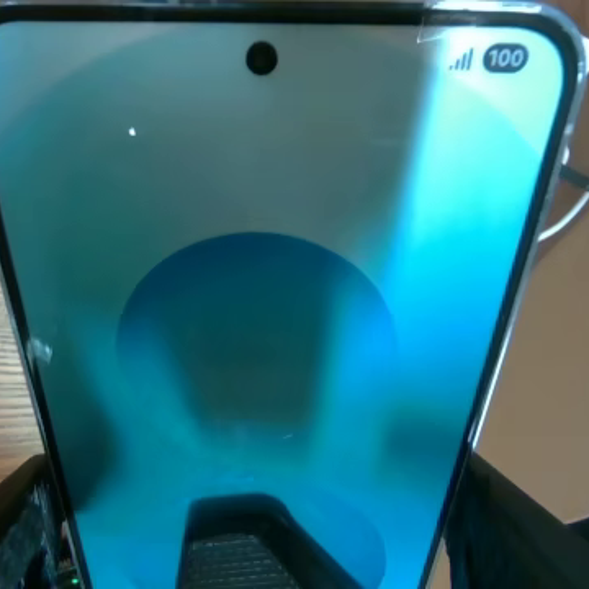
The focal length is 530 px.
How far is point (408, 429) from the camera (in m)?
0.084
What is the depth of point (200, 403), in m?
0.083
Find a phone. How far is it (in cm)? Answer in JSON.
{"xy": [265, 166], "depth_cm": 6.7}
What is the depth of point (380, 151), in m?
0.066
